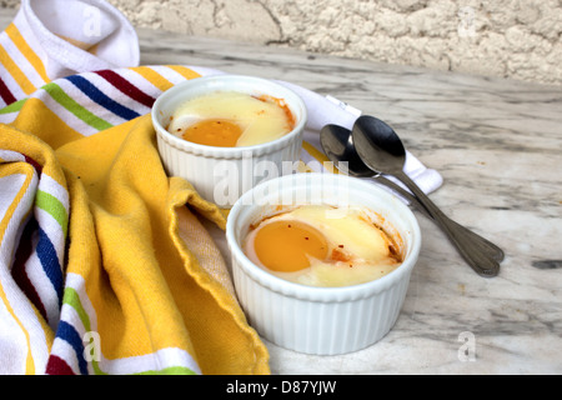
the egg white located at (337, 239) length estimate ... 3 inches
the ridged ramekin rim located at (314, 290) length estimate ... 3 inches
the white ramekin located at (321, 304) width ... 3 inches
